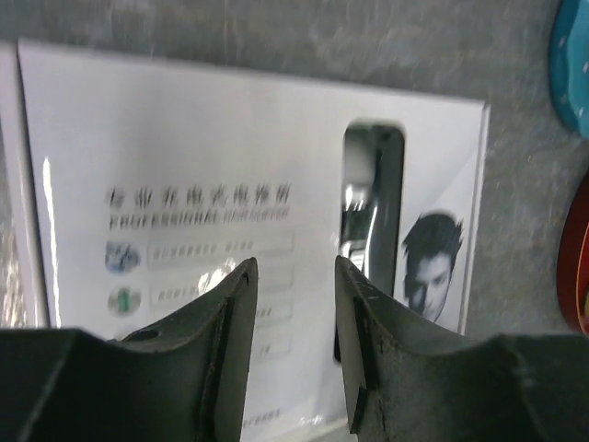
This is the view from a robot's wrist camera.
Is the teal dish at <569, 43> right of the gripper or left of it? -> Right, as far as I can tell.
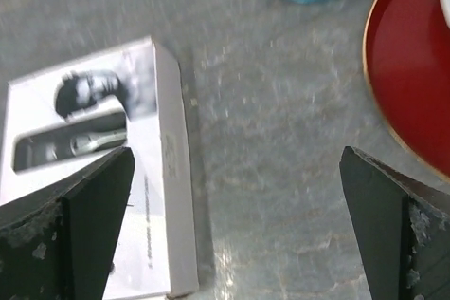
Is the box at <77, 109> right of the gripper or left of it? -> Left, as far as I can tell.
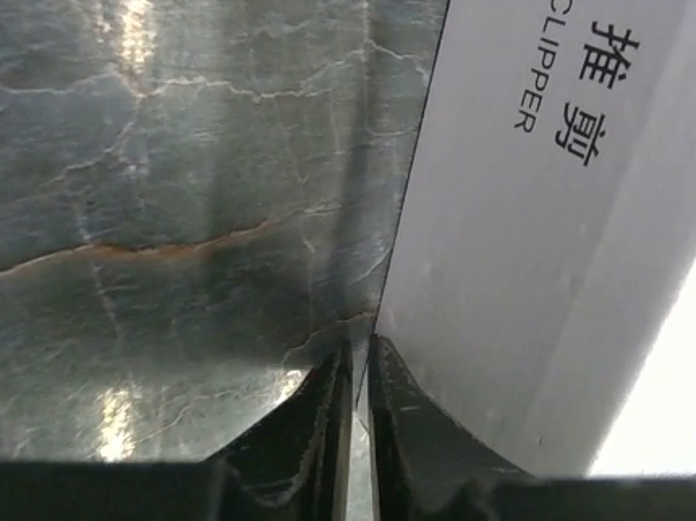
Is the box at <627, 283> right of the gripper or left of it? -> Right, as far as I can tell.
